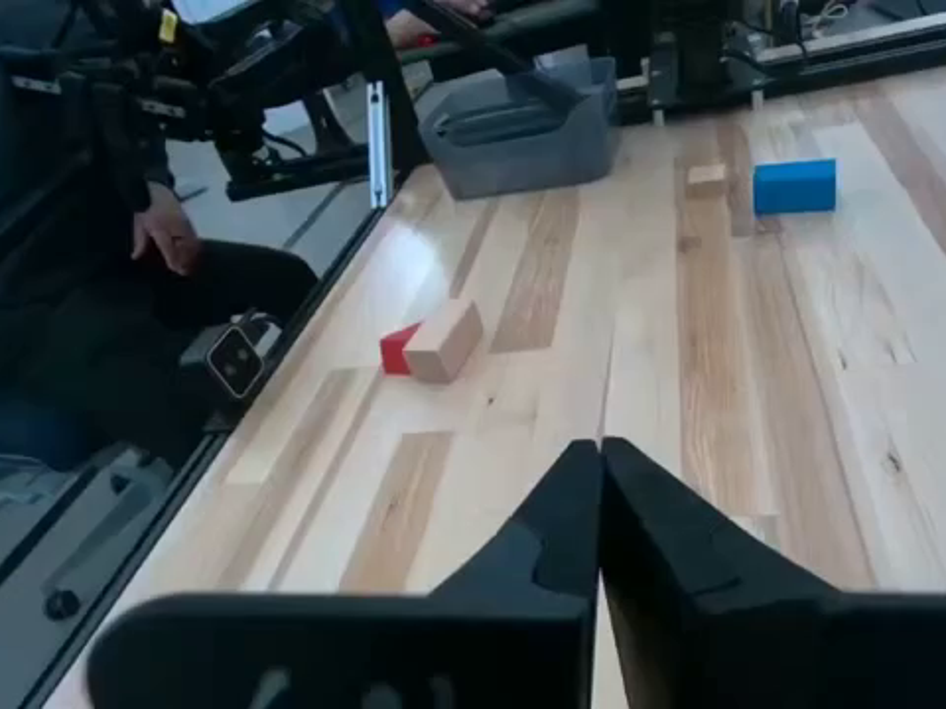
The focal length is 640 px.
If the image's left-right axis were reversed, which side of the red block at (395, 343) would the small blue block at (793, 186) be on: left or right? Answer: Left.
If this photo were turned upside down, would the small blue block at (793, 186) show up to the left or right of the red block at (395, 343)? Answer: Left.
